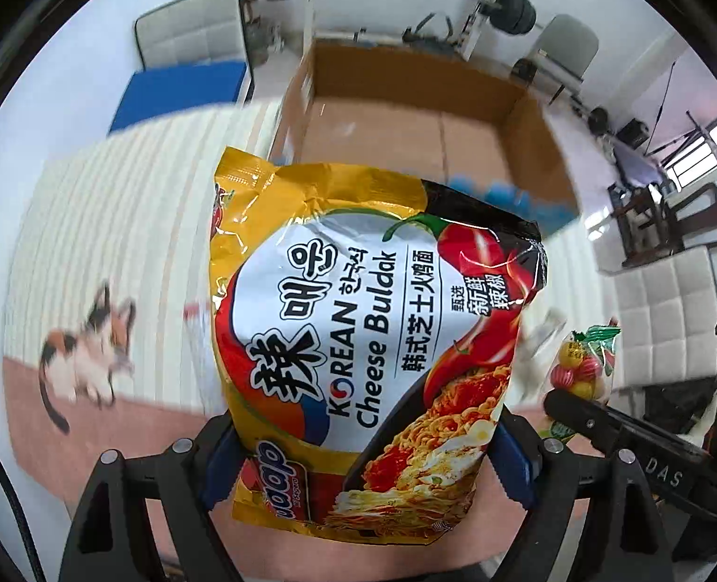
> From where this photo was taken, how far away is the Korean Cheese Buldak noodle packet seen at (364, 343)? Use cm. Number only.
7.2
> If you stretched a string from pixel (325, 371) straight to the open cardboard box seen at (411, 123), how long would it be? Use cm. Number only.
47.8
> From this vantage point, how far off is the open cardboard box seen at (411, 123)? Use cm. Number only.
42.7
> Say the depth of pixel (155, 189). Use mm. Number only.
370
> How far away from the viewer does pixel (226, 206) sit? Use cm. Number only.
8.4
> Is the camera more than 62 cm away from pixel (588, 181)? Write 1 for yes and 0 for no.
1
